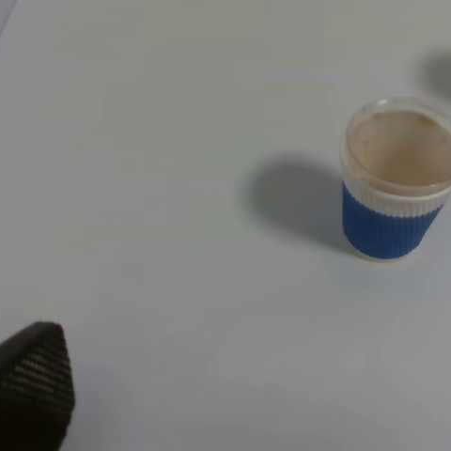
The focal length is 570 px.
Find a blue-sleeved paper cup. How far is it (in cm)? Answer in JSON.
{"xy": [392, 204], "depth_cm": 33.8}
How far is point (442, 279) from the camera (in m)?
0.39
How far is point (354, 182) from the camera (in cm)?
34.5
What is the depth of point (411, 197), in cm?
33.0
